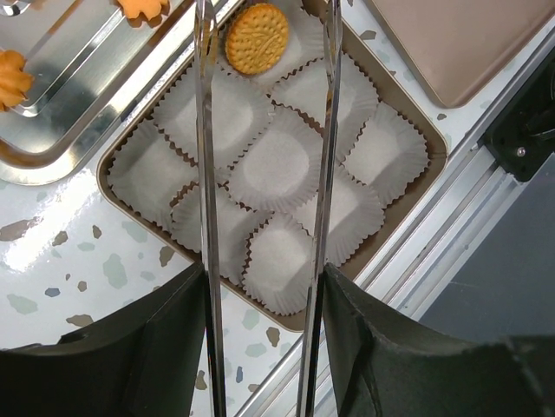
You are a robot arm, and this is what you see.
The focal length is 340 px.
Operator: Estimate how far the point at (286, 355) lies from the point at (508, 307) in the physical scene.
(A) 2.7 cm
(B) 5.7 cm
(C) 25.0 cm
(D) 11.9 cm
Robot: C
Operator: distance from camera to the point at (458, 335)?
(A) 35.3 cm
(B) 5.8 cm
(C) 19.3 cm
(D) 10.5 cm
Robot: A
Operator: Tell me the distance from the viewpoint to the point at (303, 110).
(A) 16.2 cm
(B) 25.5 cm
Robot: B
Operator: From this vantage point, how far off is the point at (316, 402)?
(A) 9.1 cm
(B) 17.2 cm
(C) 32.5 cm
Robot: C
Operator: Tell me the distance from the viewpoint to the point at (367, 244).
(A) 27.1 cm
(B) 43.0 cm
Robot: A
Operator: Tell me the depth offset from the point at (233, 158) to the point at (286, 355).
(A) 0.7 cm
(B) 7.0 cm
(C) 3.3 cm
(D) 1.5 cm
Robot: B
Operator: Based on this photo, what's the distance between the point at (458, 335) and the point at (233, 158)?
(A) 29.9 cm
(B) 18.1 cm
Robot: A
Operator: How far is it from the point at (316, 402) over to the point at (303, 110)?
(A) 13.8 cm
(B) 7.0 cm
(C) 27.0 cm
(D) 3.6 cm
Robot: C
